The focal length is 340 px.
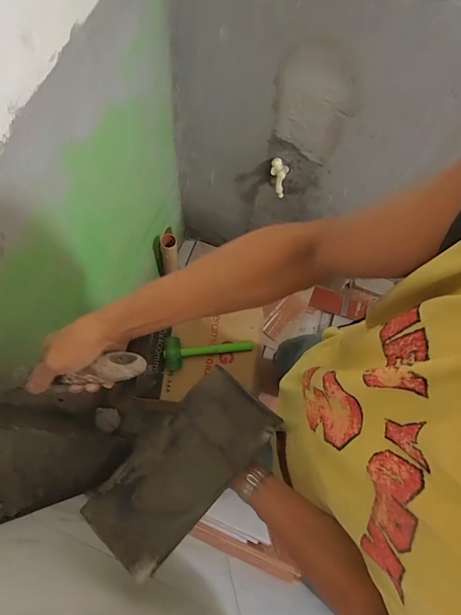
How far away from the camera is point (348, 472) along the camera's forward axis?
1.069 ft

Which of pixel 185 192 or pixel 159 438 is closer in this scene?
pixel 159 438

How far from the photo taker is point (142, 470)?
1.533ft

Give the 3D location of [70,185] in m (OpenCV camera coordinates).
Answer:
(-0.347, -0.256, 0.745)

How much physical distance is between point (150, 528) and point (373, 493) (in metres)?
0.31

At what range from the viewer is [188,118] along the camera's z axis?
3.698ft

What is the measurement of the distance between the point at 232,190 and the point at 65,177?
2.240 ft

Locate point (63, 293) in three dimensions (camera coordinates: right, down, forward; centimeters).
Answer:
(-41.5, -3.0, 82.4)

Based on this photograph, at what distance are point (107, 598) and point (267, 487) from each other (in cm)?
26.6

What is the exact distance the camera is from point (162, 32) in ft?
2.84

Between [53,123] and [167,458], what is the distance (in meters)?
0.65

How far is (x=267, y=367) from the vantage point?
1485mm

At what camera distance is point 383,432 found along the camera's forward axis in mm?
290

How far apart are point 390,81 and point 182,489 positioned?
3.000 feet

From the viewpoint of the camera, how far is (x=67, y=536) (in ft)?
1.70

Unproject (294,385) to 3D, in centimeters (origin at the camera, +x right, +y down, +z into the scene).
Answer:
(10.7, 13.8, 58.4)

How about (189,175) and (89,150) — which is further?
(189,175)

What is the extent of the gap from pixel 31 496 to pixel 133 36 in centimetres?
96.1

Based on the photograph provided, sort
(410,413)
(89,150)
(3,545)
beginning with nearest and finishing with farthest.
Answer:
1. (410,413)
2. (3,545)
3. (89,150)

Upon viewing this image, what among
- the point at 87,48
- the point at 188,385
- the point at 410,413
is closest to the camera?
the point at 410,413

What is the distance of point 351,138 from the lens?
0.92m

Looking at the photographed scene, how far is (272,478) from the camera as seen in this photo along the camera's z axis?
0.48m
